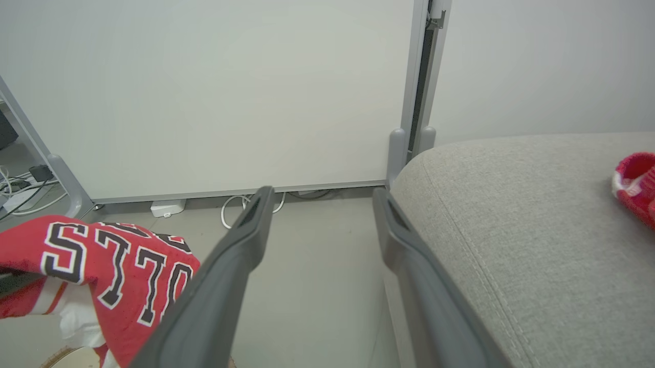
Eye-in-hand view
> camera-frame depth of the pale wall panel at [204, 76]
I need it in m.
0.561 m
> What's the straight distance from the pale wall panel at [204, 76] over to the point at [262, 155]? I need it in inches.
9.0 in
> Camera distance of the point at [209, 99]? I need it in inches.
23.3 in
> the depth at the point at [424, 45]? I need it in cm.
54.4 cm
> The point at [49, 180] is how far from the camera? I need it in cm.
98.3 cm
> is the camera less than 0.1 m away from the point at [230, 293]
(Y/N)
Y
